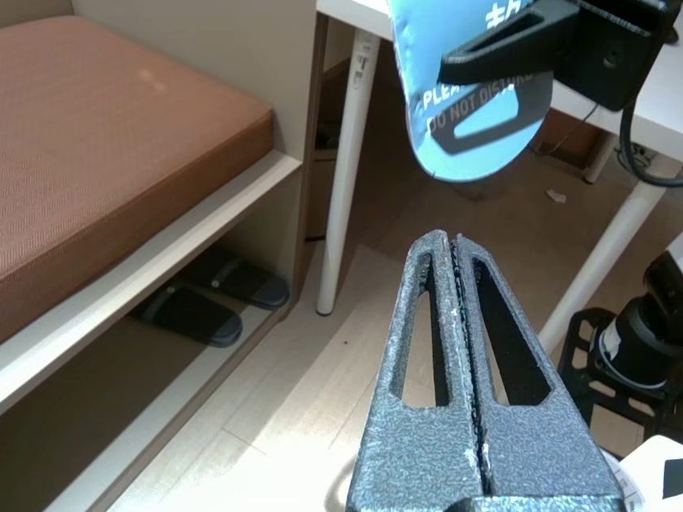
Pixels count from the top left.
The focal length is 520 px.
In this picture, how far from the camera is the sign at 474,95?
22.4 cm from the camera.
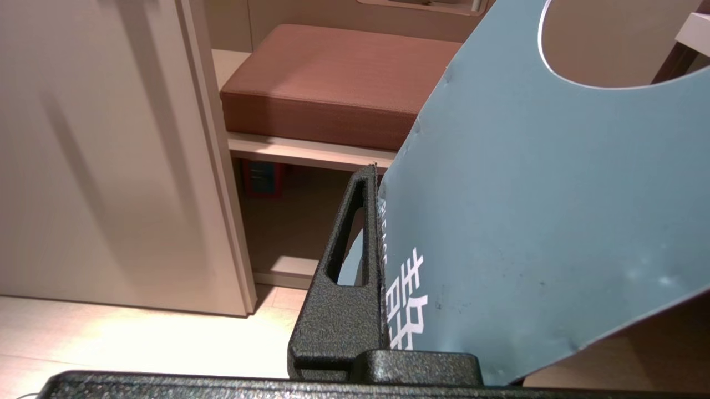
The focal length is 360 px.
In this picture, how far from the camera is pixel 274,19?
96.2 cm from the camera.
